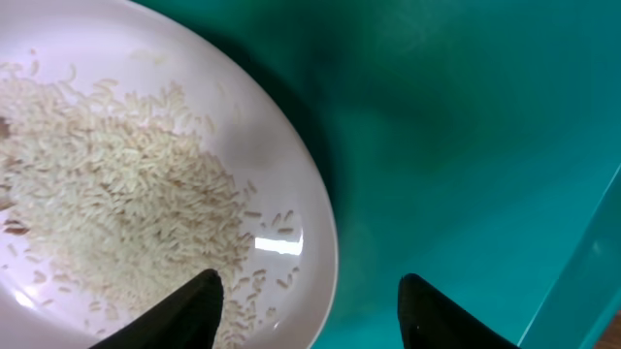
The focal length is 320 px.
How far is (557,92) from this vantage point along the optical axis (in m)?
0.11

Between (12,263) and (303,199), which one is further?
(12,263)

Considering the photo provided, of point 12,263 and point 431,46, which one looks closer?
point 431,46

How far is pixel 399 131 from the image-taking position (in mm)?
122

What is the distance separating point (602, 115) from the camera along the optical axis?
0.373 ft

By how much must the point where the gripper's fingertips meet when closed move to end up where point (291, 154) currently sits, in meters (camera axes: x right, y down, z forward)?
(-0.007, -0.042, 0.024)

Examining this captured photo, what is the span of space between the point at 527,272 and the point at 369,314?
0.243 ft

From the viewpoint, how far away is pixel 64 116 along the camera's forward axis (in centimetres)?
12.2

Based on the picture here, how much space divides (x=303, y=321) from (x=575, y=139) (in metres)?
0.13

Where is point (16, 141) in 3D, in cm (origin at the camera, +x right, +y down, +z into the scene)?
(-12.2, -1.5, 12.9)

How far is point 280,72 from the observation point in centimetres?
11.8

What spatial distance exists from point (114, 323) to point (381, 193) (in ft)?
0.49

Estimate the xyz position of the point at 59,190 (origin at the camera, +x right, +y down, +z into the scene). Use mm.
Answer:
(-105, 6, 129)

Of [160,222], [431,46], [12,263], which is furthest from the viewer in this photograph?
[12,263]

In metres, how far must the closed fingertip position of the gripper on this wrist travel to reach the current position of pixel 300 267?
0.04

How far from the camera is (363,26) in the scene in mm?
110

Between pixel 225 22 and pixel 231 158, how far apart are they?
5.0cm

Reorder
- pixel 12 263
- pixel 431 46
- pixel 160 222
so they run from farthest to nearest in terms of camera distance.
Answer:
pixel 12 263 > pixel 160 222 > pixel 431 46

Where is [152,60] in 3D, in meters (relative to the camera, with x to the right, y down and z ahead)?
(-0.058, -0.042, 0.113)

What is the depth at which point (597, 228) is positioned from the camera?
12.8 centimetres

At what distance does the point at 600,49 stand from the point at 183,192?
0.522ft

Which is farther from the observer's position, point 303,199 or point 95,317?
point 95,317

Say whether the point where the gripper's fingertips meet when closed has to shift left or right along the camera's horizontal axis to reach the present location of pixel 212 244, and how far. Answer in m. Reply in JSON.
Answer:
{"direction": "left", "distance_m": 0.042}

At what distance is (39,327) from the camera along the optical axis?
0.539 feet

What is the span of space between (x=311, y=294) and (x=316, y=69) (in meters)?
0.09

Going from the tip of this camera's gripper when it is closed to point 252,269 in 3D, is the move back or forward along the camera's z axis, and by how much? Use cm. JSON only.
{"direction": "forward", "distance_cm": 4.5}

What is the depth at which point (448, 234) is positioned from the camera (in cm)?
13.6
